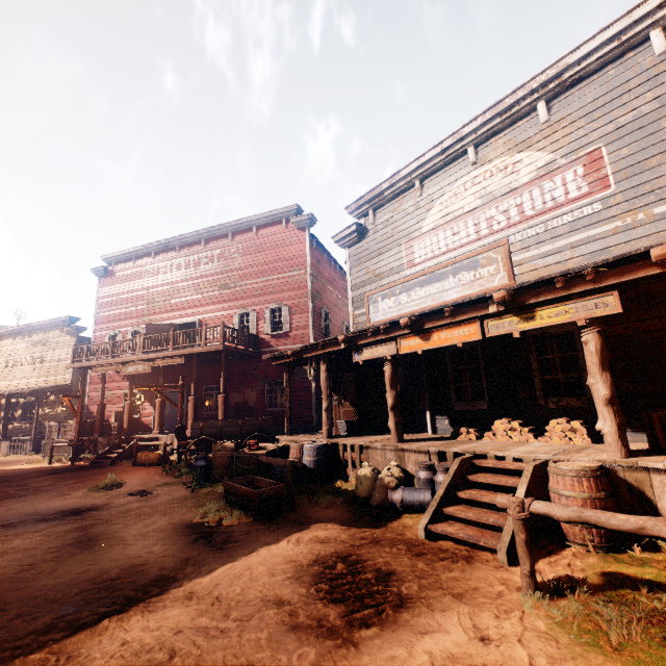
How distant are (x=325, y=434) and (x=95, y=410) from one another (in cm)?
1910

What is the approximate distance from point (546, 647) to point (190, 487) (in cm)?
783

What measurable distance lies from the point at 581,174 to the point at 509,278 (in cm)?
328

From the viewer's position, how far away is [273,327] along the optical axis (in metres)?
18.1

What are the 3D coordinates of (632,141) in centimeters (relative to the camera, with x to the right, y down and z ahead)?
(568, -365, 632)

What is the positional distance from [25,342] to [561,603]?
33.0 m

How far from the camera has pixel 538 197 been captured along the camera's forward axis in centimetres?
750

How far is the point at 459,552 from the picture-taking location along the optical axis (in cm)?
438

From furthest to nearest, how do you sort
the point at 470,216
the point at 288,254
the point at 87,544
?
the point at 288,254
the point at 470,216
the point at 87,544

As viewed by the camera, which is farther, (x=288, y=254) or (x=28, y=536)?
(x=288, y=254)

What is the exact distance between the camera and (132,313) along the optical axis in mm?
21625

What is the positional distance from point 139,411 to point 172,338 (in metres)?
7.03

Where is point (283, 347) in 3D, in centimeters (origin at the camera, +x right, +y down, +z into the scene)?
(-259, 74, 1745)

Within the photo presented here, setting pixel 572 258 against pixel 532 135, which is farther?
pixel 532 135

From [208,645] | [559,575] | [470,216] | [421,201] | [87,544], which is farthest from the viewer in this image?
[421,201]

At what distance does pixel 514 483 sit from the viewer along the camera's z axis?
16.5ft

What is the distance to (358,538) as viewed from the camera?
5.01 meters

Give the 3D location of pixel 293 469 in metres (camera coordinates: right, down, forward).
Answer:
(-0.77, 2.71, 6.59)

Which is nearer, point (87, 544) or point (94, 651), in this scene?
point (94, 651)

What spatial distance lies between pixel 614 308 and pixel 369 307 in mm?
4786

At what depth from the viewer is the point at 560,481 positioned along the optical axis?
175 inches

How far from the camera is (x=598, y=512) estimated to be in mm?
3039

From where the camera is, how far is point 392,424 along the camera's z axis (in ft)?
25.2
